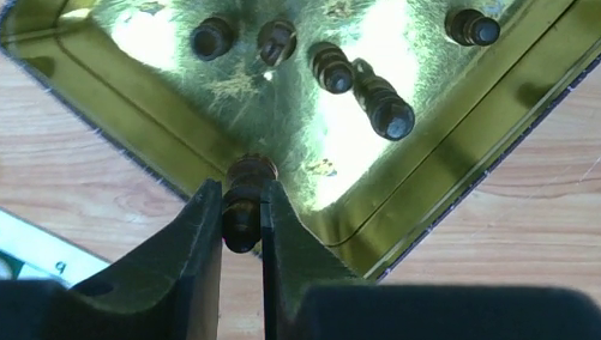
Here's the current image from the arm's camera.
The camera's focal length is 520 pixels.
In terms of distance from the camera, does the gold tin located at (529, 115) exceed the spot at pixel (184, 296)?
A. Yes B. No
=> A. Yes
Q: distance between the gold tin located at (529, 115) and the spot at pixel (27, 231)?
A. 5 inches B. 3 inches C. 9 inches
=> C. 9 inches
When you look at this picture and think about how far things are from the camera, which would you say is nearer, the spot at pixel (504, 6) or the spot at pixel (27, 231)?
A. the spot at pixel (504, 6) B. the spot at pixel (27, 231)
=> A. the spot at pixel (504, 6)
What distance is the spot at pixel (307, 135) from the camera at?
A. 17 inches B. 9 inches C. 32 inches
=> B. 9 inches
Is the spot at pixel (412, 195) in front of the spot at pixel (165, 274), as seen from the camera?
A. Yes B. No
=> B. No
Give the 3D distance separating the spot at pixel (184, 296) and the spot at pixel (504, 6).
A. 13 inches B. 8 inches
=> B. 8 inches
